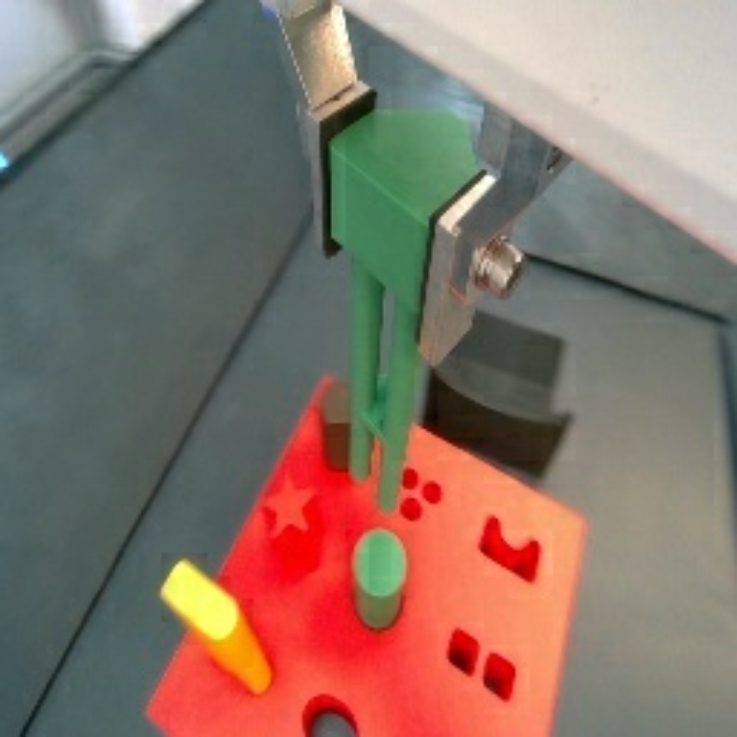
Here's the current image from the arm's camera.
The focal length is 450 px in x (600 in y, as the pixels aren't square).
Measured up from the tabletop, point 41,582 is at 3.6 centimeters.
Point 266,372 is 0.0 centimeters above the tabletop.
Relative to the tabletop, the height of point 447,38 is 33.8 centimeters.
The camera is 37.0 centimeters above the tabletop.
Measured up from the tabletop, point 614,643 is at 0.0 centimeters.
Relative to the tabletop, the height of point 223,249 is 5.1 centimeters.
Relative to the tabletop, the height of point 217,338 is 2.0 centimeters.
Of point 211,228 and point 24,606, point 211,228 is higher.
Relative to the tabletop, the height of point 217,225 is 6.4 centimeters.
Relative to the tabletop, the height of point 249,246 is 3.5 centimeters.
